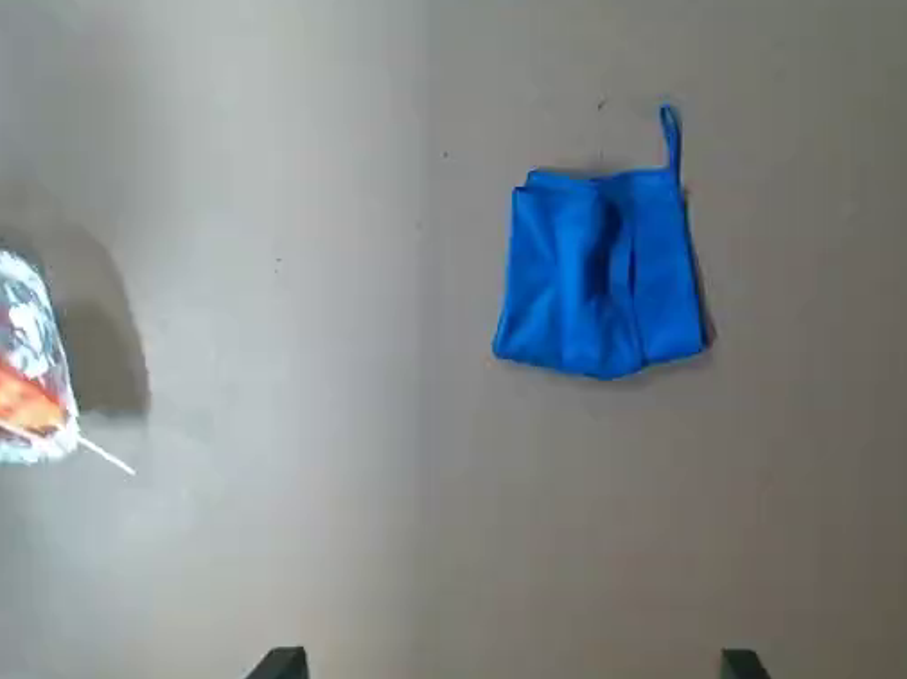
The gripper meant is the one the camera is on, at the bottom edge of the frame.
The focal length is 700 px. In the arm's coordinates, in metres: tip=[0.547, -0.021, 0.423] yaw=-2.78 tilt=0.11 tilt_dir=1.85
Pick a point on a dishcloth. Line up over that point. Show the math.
Dishcloth: pixel (600, 273)
Where the gripper would land: (552, 369)
Offset right in the image: about 0.037 m
Offset up in the image: about 0.074 m
Image right, in the arm's axes = (cos(yaw), sin(yaw)) = (cos(-2.78), sin(-2.78)) = (-0.935, -0.354)
Image up, in the arm's axes = (-sin(yaw), cos(yaw)) = (0.354, -0.935)
Move = offset right * image right + offset up * image up = 0.037 * (-0.935, -0.354) + 0.074 * (0.354, -0.935) = (-0.008, -0.082) m
Goal = tip + move = (0.547, -0.021) + (-0.008, -0.082) = (0.539, -0.103) m
Distance to move = sqrt((-0.008)^2 + (-0.082)^2) = 0.082 m
Lined up already (within 0.02 m)? 0.082 >= 0.02, so no
